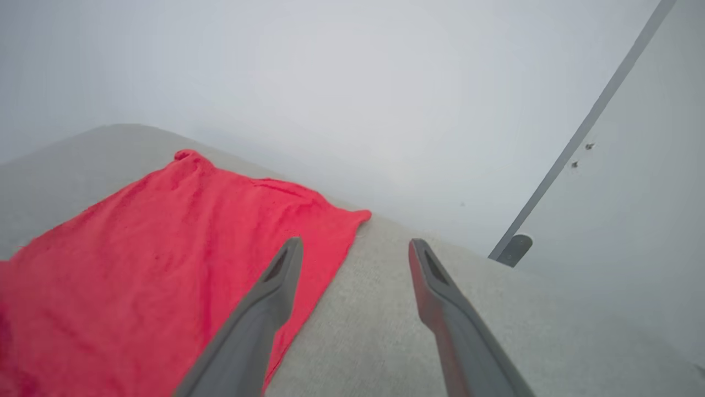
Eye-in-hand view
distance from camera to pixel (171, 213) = 0.34m
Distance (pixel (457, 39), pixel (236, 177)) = 0.39m
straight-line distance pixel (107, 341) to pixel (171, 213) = 0.16m
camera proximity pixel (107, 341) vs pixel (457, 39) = pixel (107, 341)
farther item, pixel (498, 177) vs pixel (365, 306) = pixel (498, 177)
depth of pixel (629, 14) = 0.29m
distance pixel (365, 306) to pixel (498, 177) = 0.36m
